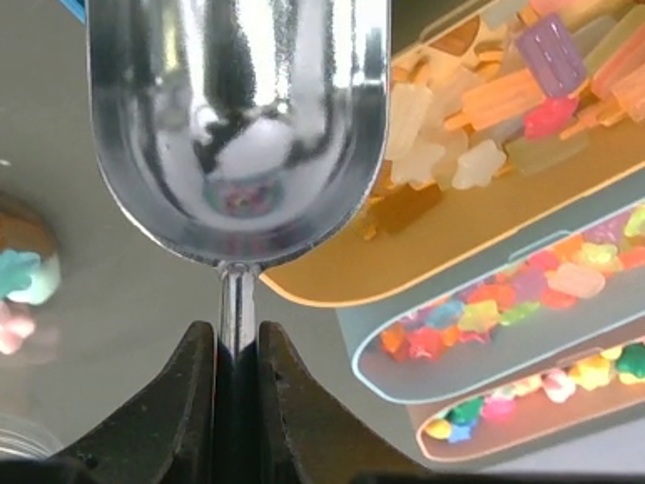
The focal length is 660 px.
<question>Does point (630, 187) lie farther from the camera than point (249, 247)? Return a boolean.</question>
<answer>True</answer>
<question>How do point (503, 19) and point (181, 383) compare, which is closer to the camera?</question>
<answer>Point (181, 383)</answer>
<question>How far off is point (162, 10) from whoever took this picture?</question>
<answer>0.111 m</answer>
<question>Please give distance of point (503, 19) from point (162, 10).</question>
<answer>0.133 m</answer>
<question>Distance of point (306, 239) from the lens?</question>
<answer>0.129 m</answer>
<question>Could you estimate how far point (269, 84) is from the camera?</question>
<answer>0.117 m</answer>
